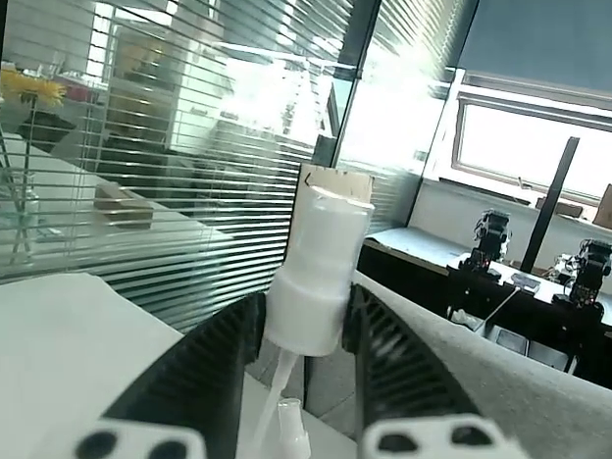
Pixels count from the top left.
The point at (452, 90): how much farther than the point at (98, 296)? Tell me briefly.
Around 87 cm, I think.
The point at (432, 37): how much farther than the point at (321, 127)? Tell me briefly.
Around 23 cm, I think.
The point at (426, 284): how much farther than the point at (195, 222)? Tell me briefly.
Around 35 cm, I think.
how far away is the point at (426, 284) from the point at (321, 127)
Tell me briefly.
approx 56 cm
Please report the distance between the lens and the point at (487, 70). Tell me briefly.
Close to 152 cm.
